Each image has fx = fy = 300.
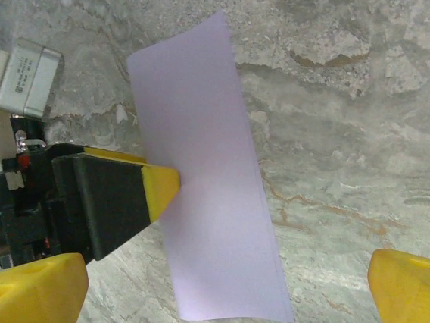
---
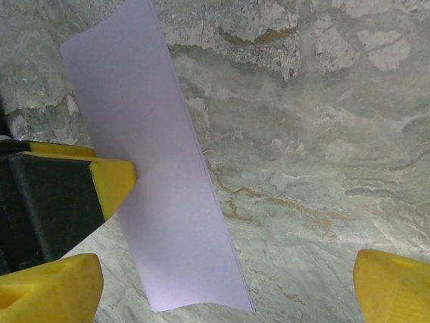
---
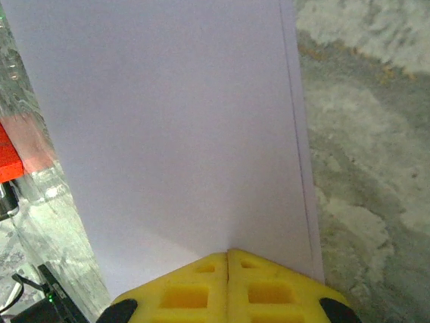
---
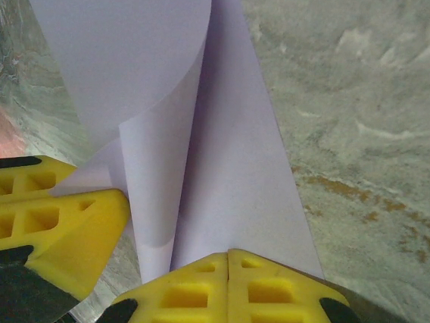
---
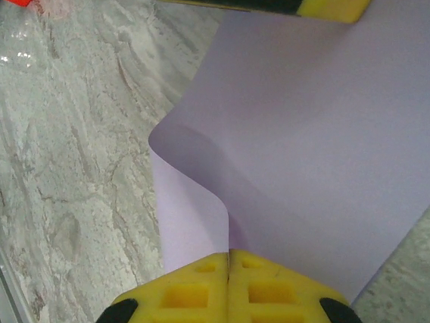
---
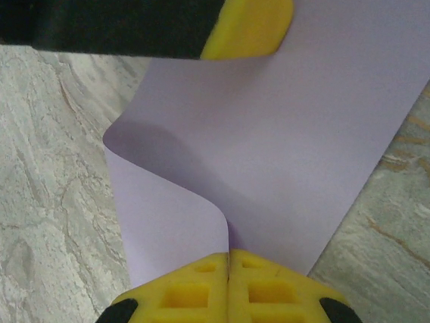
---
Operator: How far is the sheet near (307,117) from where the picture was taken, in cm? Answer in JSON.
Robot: {"value_cm": 9.3}
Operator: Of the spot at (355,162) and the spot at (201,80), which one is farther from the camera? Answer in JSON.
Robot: {"value": "spot at (201,80)"}
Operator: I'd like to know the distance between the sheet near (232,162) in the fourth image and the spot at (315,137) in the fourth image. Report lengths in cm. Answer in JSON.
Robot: {"value_cm": 2.5}
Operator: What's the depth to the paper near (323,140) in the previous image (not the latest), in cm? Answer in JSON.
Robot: {"value_cm": 9.6}
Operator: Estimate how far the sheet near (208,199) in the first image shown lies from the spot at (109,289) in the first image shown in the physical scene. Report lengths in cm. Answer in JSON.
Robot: {"value_cm": 22.8}
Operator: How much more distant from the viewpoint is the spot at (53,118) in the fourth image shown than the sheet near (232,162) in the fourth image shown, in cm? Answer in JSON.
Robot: {"value_cm": 8.4}
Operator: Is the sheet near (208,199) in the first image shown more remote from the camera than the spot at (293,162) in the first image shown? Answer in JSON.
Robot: {"value": true}
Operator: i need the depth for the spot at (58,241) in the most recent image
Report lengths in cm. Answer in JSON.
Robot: {"value_cm": 16.6}
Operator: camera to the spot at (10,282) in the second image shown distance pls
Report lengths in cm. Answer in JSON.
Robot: {"value_cm": 7.4}
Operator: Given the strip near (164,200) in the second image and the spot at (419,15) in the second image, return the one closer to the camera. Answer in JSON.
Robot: {"value": "spot at (419,15) in the second image"}
